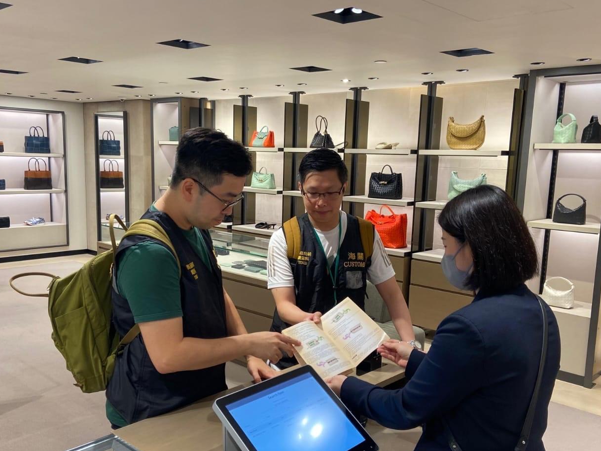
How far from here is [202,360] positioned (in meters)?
1.42

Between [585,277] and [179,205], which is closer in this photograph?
[179,205]

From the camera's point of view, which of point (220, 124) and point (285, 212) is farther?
point (220, 124)

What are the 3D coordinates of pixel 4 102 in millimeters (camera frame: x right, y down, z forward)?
(-4494, -1854, 8717)

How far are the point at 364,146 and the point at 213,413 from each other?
5.20 meters

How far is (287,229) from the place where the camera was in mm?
2315

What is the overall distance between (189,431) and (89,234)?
909 centimetres

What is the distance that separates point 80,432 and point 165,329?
103 inches

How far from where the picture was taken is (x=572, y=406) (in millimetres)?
4223

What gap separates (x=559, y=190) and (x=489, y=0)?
113 inches

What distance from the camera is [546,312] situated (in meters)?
1.24

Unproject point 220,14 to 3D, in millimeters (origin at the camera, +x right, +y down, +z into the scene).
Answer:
(-435, -1147, 3164)

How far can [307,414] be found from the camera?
126 cm

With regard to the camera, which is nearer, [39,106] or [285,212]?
[285,212]

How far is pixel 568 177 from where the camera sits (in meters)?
5.04

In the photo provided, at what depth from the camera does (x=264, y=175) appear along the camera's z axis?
23.6 ft

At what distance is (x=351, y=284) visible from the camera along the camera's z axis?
230 centimetres

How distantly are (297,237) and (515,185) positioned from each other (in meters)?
3.34

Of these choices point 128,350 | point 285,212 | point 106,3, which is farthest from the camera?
point 285,212

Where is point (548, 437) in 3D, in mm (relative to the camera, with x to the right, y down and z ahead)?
(1612, 1377, 3696)

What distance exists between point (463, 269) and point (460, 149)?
14.3ft

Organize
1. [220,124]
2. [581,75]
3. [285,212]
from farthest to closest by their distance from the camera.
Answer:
[220,124]
[285,212]
[581,75]

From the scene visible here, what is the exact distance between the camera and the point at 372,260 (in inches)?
92.3
